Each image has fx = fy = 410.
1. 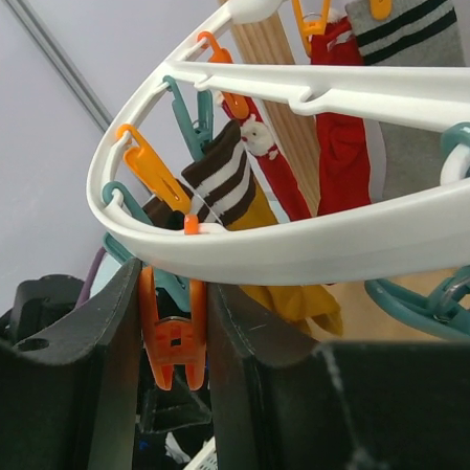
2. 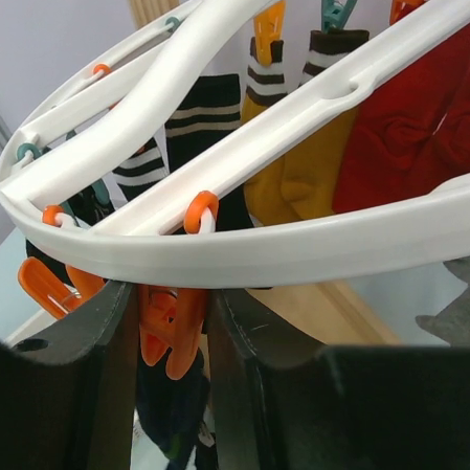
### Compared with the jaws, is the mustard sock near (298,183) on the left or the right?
right

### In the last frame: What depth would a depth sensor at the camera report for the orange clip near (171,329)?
136 millimetres

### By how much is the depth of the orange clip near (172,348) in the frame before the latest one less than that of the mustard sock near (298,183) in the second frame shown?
238 millimetres

